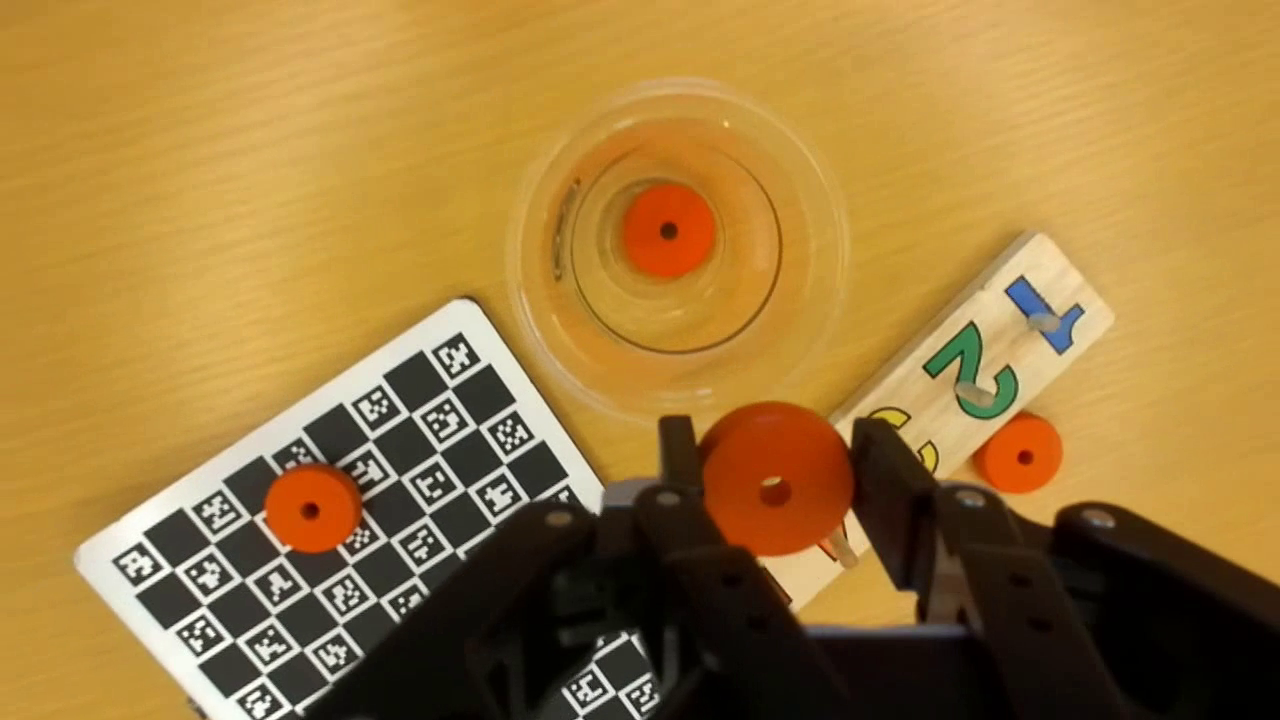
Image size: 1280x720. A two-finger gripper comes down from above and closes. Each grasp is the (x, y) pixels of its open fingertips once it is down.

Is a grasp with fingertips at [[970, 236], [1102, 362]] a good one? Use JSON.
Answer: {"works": true}

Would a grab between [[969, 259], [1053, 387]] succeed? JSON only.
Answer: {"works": true}

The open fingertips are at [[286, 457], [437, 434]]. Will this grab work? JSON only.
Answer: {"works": false, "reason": "slips"}

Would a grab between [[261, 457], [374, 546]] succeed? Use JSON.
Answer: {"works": true}

